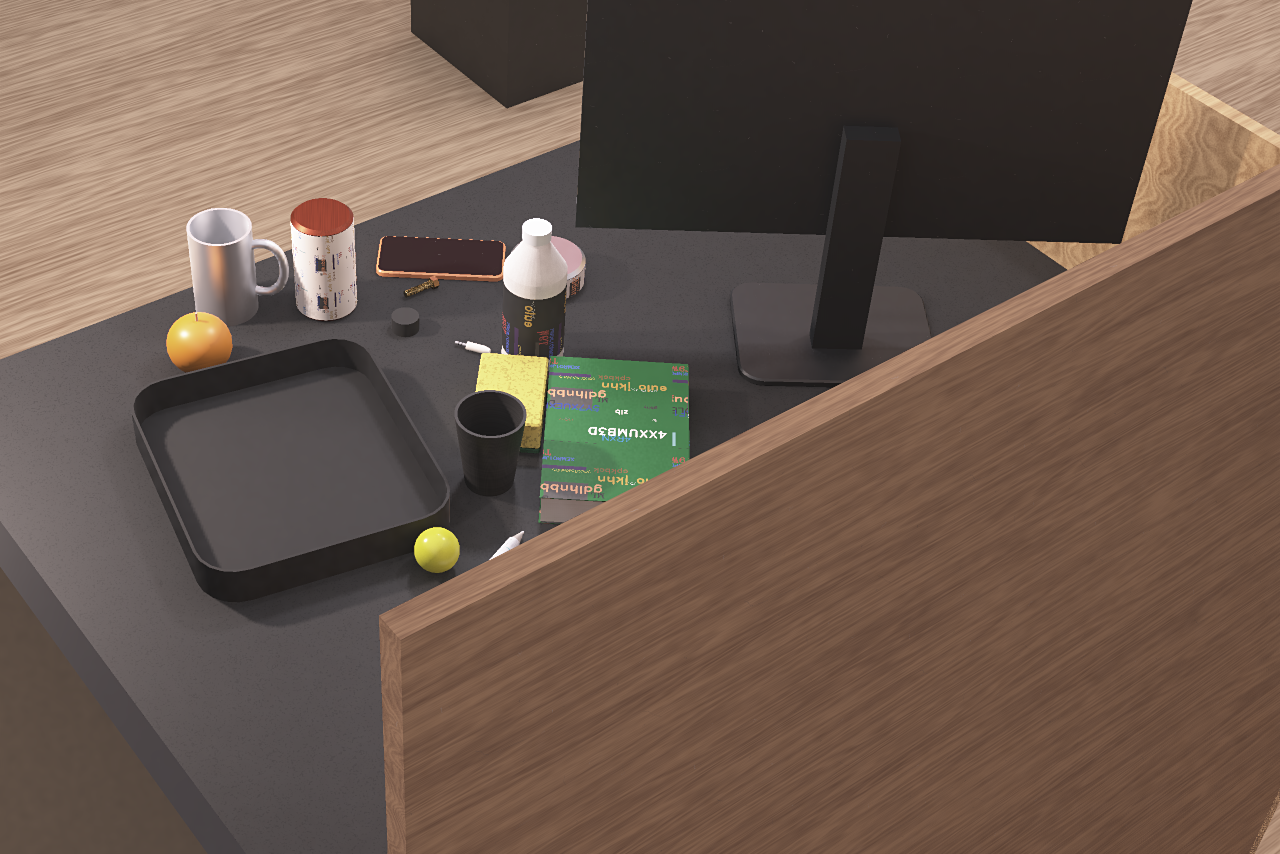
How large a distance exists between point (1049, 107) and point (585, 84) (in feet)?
1.527

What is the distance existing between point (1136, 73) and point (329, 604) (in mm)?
940

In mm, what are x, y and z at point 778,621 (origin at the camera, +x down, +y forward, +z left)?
(123, 1198, -88)

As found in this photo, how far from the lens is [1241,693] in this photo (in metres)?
1.939

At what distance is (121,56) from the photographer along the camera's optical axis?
4.028 meters

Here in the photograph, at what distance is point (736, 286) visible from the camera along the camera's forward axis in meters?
2.135

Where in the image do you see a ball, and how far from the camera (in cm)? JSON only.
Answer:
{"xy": [436, 550], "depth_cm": 176.4}

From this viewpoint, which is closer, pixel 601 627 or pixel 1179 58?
pixel 601 627

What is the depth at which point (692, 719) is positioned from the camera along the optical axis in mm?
1200

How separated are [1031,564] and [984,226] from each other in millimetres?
673

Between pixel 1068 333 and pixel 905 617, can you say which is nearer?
pixel 1068 333

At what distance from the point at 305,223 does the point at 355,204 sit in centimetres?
173.7

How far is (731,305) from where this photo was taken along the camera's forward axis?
2112 millimetres

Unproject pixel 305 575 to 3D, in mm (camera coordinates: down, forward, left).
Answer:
(138, 1763, 311)

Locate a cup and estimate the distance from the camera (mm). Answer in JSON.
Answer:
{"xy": [489, 439], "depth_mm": 1808}

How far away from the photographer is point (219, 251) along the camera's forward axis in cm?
197.2

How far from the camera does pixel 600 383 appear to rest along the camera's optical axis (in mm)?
1957

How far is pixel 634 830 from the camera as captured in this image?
4.059 feet

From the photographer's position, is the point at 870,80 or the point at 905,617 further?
the point at 870,80
